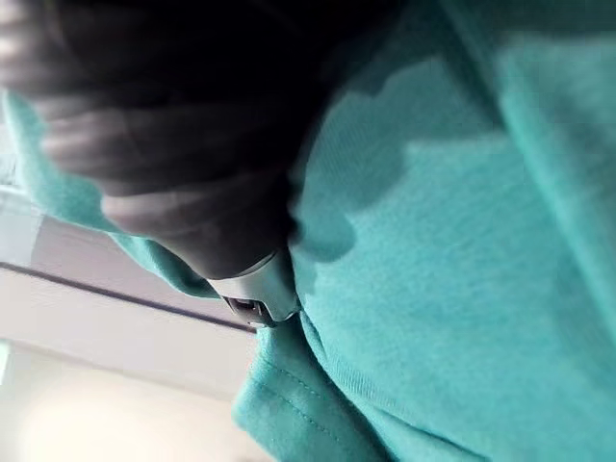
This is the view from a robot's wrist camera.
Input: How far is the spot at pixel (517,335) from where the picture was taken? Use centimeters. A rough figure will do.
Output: 5
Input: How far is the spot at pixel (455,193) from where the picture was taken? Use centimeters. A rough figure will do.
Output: 4
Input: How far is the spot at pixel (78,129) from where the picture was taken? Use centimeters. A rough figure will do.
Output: 5
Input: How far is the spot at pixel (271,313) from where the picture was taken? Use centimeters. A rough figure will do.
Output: 8
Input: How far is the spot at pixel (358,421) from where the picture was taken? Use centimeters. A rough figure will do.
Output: 10
